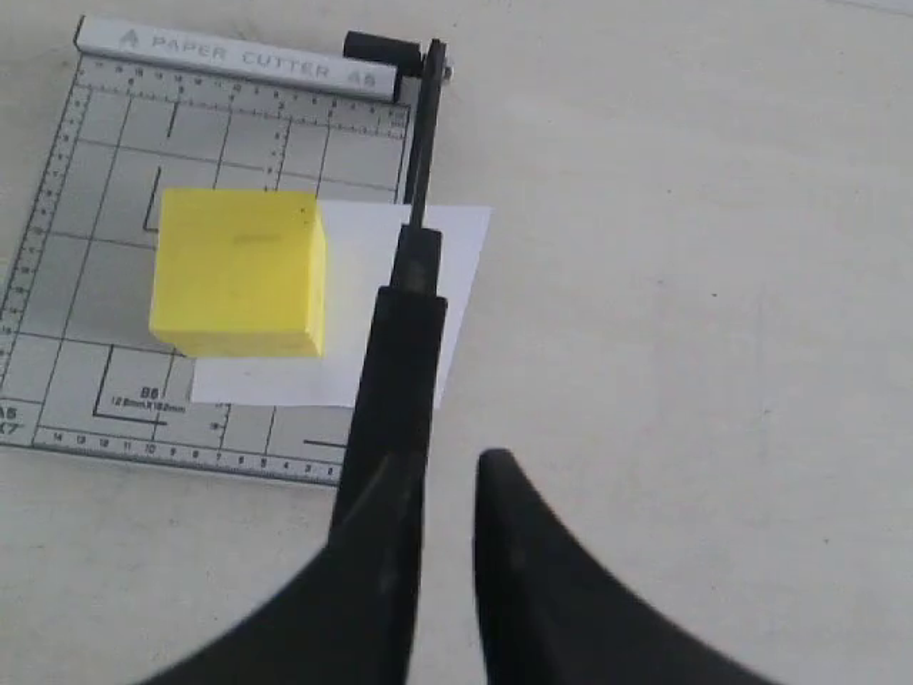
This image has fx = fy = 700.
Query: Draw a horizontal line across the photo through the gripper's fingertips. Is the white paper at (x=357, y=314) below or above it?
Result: Above.
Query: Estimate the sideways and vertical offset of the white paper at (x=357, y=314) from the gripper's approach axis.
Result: 4.4 cm left and 4.6 cm down.
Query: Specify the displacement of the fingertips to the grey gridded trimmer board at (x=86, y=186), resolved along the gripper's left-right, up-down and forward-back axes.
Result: 17.6 cm left, 1.0 cm up and 24.6 cm forward.
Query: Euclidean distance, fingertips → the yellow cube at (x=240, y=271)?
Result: 18.5 cm.
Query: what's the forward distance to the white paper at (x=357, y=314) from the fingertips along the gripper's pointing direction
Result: 21.6 cm.
